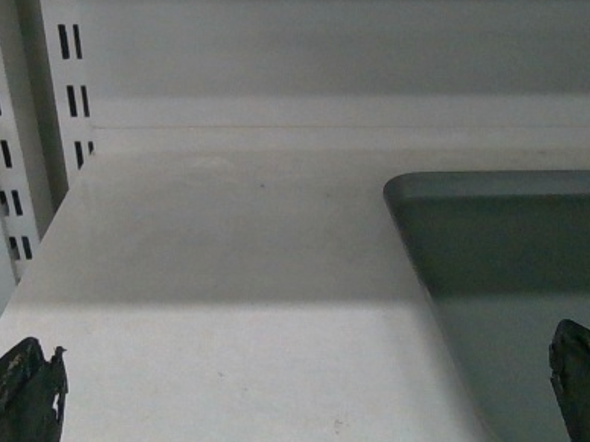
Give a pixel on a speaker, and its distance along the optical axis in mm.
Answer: not in the image
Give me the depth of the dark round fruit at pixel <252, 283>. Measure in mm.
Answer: no dark round fruit visible
Let me know whether point <388, 114> is farther from the camera than 240 mm.
Answer: yes
Work out whether point <528, 151> or point <446, 186> is the more distant one.
Answer: point <528, 151>
Where in the image can you see a shelf?
Answer: <231, 337>
